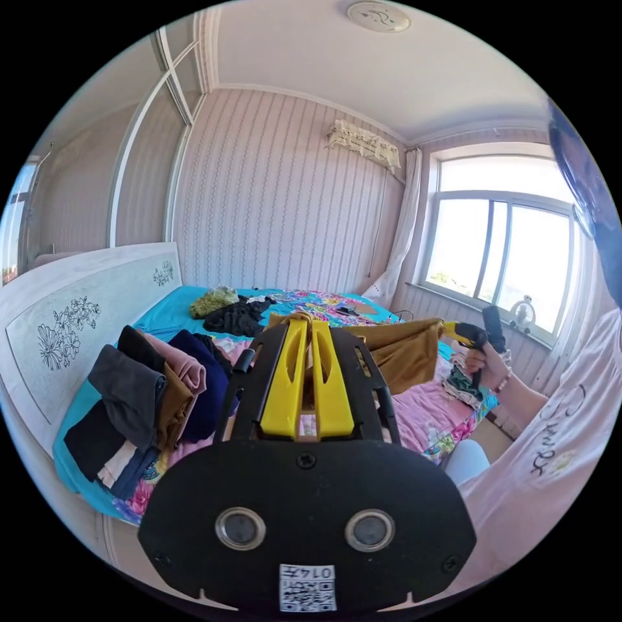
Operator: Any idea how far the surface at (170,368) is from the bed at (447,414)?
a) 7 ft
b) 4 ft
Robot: b
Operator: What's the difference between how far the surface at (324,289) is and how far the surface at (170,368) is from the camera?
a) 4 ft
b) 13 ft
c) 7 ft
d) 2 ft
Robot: c
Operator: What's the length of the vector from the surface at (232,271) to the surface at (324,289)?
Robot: 4 ft.
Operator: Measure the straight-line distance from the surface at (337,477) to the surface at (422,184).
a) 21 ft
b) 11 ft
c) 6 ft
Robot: b
